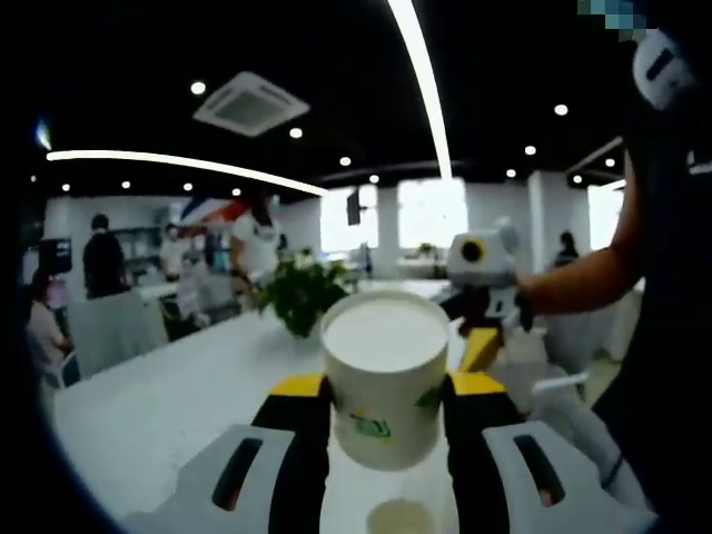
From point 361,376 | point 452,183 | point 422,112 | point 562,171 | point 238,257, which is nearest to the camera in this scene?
point 361,376

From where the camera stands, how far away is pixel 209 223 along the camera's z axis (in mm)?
4204

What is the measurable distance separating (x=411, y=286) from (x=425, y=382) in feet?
5.61

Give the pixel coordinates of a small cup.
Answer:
(398, 518)

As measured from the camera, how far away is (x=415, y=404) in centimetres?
8.1

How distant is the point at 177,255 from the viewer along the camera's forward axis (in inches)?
112.51

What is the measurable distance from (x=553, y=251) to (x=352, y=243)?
4657mm

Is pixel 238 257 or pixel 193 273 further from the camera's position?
pixel 193 273

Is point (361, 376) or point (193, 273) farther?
point (193, 273)

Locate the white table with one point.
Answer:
(167,388)

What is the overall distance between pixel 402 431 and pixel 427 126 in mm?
3857

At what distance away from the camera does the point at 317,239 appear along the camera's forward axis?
6166mm

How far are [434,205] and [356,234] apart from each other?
6.577 ft

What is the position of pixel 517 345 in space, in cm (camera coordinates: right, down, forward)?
(78.0, 40.6, 113.7)

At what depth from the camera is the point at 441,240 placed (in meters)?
5.31

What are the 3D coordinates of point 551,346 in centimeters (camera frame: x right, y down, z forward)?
(96.3, 41.0, 103.4)

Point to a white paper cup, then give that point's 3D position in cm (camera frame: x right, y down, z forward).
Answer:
[384, 378], at (0.1, 3.6, 7.5)

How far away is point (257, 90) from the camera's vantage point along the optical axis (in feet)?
4.49

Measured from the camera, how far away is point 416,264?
346.3 cm

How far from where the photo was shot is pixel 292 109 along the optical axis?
5.967 ft
